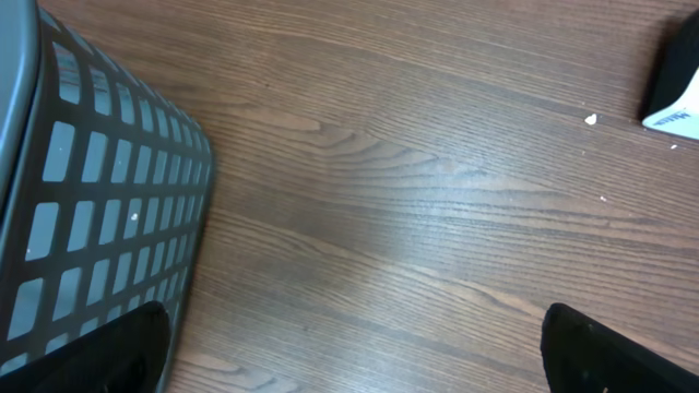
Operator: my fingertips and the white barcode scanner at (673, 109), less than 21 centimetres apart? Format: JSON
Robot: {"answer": false}
